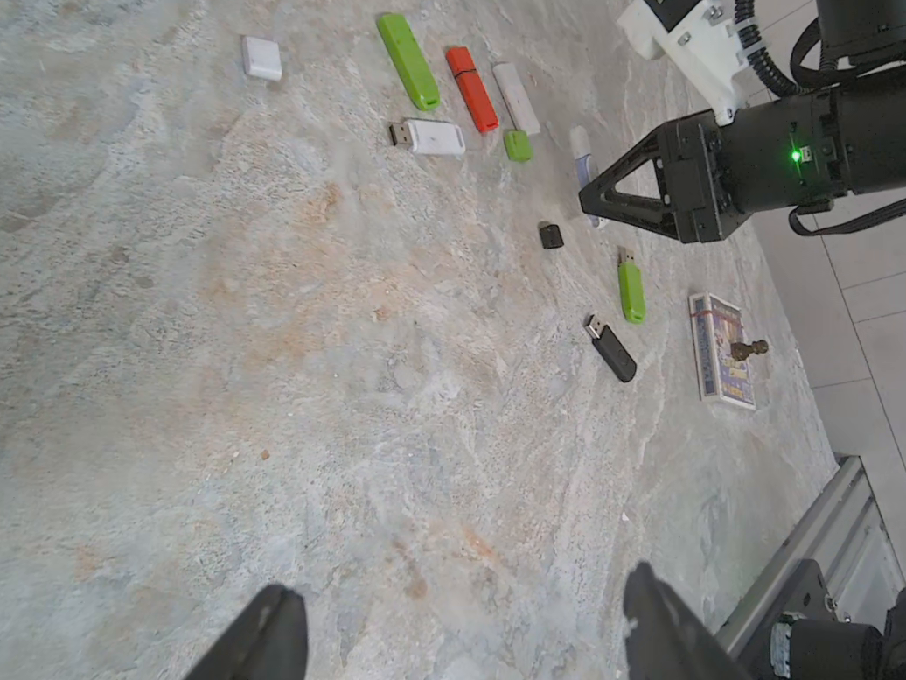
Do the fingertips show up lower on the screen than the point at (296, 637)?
no
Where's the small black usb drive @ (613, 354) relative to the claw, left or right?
right
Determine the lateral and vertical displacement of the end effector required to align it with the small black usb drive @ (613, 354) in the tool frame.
right: 10 centimetres, then down: 15 centimetres
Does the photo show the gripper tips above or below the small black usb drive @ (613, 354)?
below
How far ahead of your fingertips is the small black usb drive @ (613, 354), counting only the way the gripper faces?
about 28 centimetres
